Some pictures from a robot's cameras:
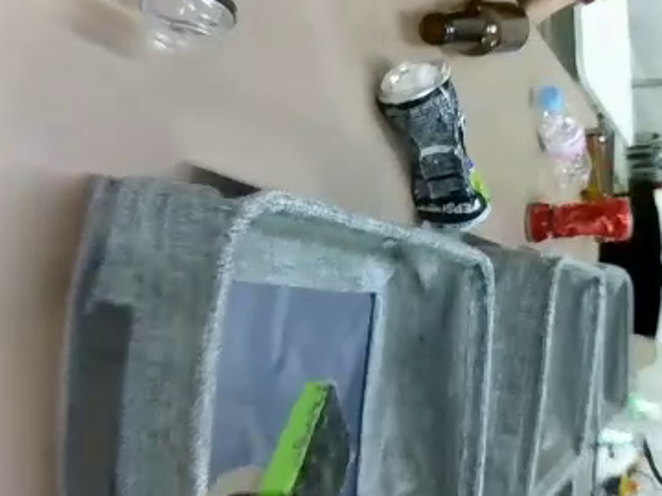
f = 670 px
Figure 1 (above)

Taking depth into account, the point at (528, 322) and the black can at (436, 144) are 15 centimetres apart.
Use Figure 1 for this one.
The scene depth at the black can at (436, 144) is 47 centimetres.
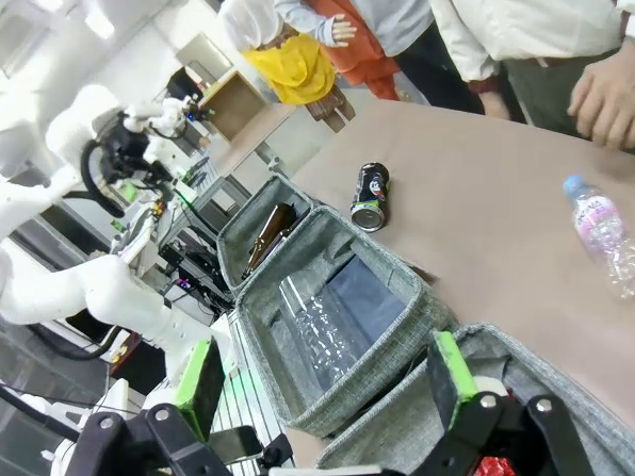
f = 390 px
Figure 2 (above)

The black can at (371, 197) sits 65 centimetres from the camera.
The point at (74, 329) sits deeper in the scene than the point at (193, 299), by 50 centimetres.
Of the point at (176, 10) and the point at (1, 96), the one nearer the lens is the point at (1, 96).
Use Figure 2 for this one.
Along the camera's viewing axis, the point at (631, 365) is 26 centimetres out.
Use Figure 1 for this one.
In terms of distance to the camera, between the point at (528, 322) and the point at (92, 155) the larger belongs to the point at (528, 322).
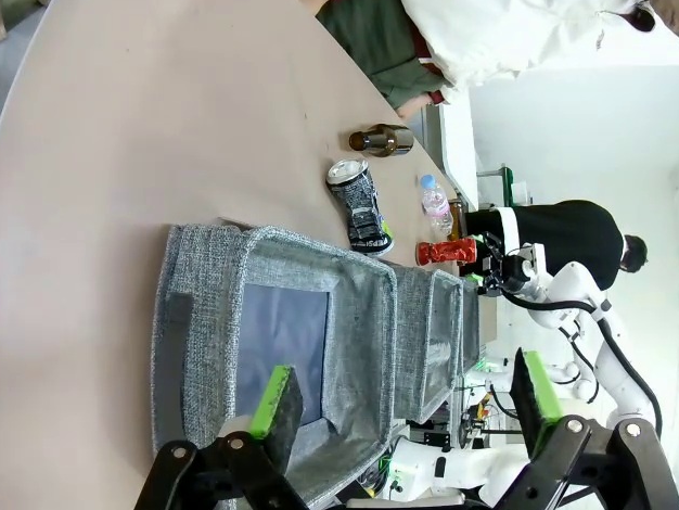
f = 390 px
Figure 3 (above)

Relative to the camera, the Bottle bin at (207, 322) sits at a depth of 24 centimetres.
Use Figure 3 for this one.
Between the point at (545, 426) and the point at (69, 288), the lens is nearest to the point at (545, 426).
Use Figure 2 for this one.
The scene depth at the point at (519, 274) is 41 centimetres.
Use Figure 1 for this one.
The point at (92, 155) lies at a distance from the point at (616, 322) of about 94 centimetres.
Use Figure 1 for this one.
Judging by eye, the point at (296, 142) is 40 centimetres from the camera.
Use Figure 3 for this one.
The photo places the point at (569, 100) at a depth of 239 centimetres.
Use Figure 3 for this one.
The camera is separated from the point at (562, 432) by 8 centimetres.
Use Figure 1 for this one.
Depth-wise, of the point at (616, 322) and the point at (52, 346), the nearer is the point at (52, 346).
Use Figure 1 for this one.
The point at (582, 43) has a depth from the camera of 109 centimetres.
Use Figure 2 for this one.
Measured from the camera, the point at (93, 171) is 65 centimetres away.
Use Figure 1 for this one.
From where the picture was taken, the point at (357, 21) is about 45 centimetres away.
